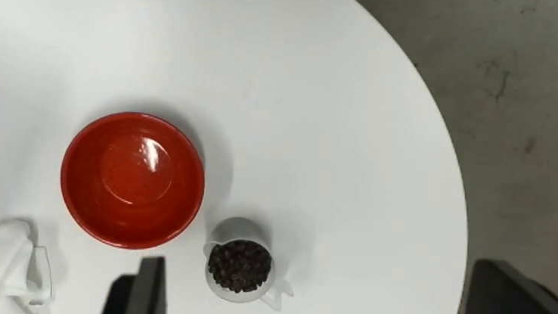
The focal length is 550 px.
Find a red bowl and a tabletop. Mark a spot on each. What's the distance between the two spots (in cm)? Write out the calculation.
Red bowl: at (131, 181), depth ~ 68.2 cm
Tabletop: at (354, 168), depth ~ 68.5 cm
Difference across the image ~ 27.5 cm
Depth difference = 68.5 - 68.2 = 0.3 cm
Straight-line distance = sqrt(difference across the image**2 + depth difference**2) = sqrt(27.5**2 + 0.3**2) = 27.5 cm
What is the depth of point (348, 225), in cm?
71.4
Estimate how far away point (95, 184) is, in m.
0.675
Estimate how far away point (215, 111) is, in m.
0.655
